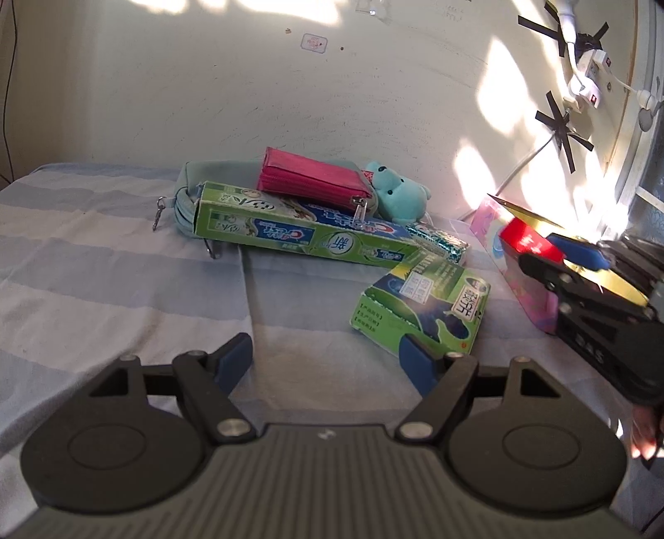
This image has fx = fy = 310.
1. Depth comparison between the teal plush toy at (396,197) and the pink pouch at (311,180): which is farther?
The teal plush toy lies farther out.
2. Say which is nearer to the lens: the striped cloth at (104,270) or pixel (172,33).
The striped cloth at (104,270) is the nearer one.
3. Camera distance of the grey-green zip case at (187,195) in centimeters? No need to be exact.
The depth is 25 cm.
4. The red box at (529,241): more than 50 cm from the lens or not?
Nope
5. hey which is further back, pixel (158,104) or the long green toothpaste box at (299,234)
Pixel (158,104) is further away.
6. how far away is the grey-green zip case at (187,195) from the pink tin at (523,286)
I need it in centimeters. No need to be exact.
About 36 cm apart.
